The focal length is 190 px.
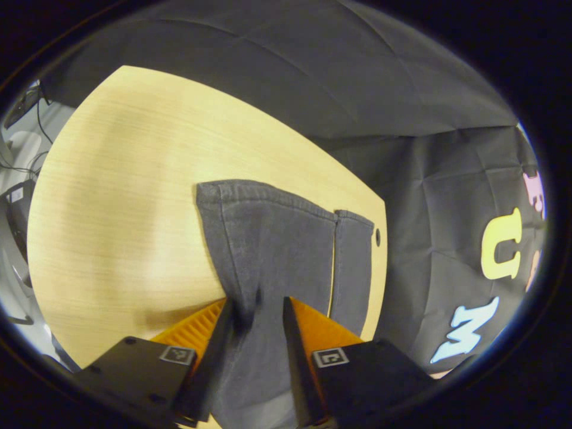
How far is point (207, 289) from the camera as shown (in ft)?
0.46

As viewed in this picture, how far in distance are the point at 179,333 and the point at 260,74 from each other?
82.2 cm

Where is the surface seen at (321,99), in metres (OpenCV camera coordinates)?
(0.178, -0.577, 0.694)

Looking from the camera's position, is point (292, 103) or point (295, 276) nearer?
point (295, 276)

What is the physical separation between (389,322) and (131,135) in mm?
1039

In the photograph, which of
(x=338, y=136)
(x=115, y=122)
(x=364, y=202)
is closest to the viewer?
(x=115, y=122)

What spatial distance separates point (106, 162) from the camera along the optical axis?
8.8 centimetres

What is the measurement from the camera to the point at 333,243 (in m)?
0.30

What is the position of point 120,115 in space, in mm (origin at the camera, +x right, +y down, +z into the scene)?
(-134, -99, 92)

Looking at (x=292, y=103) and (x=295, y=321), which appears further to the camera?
(x=292, y=103)

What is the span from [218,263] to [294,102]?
33.74 inches

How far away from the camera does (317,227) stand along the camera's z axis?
0.27 meters

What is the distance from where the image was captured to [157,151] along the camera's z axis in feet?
0.40

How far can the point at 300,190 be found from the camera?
26.1cm

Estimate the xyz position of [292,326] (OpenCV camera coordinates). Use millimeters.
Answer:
(7, 80, 101)

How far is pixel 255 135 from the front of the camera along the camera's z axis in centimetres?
21.1

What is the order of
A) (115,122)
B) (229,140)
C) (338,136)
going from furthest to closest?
(338,136)
(229,140)
(115,122)

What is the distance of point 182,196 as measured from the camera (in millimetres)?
137

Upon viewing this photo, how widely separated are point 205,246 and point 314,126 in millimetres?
995

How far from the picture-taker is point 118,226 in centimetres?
9.5

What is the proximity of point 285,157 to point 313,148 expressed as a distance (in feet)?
0.31

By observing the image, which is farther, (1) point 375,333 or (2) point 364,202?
(1) point 375,333

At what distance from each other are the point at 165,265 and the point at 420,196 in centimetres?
103.3
